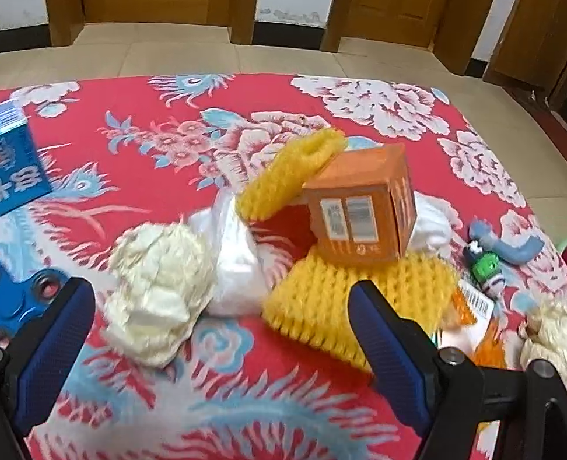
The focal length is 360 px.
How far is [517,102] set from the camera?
1894mm

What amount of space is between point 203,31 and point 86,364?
177.9 centimetres

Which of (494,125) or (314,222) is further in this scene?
(494,125)

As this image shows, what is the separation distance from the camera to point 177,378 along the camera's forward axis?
168mm

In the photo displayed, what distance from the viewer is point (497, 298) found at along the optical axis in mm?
237

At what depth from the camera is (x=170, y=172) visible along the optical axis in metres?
0.25

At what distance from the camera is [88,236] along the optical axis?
0.665ft

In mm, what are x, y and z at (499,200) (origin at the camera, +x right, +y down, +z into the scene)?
(215, -21, 309)

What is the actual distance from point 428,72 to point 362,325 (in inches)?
81.11

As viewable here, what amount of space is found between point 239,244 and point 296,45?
1678 millimetres

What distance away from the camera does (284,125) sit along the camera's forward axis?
306 mm

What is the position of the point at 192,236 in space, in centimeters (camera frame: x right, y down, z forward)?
(-4.2, 0.3, 16.5)

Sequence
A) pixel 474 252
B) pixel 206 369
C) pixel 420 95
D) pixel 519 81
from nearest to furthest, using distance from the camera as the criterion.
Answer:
pixel 206 369
pixel 474 252
pixel 420 95
pixel 519 81

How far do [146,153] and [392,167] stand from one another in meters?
0.18

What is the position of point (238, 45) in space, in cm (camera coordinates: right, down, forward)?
(-19.3, -86.8, 152.1)

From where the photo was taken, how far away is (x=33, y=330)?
74 mm

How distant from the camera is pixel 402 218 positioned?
0.539ft

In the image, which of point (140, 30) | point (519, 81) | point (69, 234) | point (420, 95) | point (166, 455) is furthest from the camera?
point (519, 81)

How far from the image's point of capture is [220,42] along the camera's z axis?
1519 mm

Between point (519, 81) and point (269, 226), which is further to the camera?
point (519, 81)

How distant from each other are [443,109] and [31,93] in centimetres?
46.5

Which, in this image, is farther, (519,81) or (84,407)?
(519,81)

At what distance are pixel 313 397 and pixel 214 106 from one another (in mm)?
251
